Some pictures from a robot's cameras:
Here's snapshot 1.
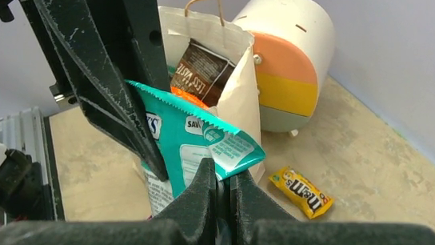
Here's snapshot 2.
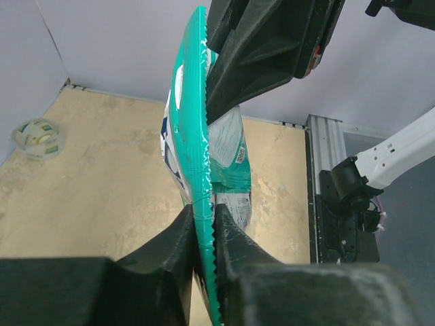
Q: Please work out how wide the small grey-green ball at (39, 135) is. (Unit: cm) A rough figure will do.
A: 9
